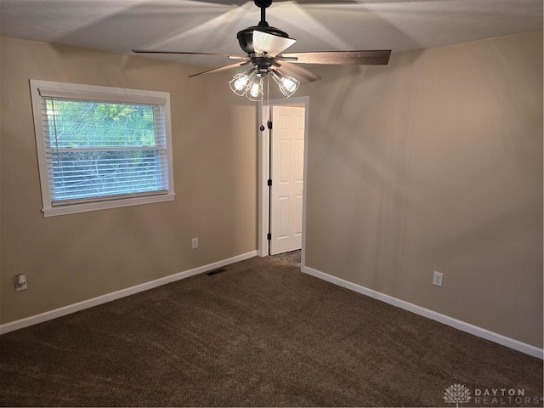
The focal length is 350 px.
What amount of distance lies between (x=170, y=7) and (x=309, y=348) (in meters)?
2.47

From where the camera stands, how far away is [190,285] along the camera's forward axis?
374 cm

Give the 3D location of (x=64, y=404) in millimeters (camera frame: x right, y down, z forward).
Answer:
(-1239, 1193, 2064)

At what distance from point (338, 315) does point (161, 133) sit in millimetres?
2473

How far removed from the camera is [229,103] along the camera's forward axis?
13.3 feet

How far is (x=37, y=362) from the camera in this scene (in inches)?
95.6

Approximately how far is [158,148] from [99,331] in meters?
1.76

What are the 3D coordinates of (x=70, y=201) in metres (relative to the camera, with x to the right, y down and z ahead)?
(-1.75, -0.03, 3.01)

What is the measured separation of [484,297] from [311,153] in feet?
6.86

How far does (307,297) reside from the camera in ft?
11.3

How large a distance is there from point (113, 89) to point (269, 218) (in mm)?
2357

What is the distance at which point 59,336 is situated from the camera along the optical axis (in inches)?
108

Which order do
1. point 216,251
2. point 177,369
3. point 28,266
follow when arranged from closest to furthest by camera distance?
point 177,369, point 28,266, point 216,251

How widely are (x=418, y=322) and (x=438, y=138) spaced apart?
158cm

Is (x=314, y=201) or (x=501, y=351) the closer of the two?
(x=501, y=351)

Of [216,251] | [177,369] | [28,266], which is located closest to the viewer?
[177,369]

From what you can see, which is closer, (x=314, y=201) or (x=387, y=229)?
(x=387, y=229)

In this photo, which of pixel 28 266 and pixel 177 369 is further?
pixel 28 266

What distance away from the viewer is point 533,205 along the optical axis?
2451mm

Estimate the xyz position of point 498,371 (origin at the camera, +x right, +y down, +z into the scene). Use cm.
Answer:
(156, 116, 239)

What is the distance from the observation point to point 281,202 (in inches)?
182

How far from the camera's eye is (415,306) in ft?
10.4

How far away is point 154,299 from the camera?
340 cm
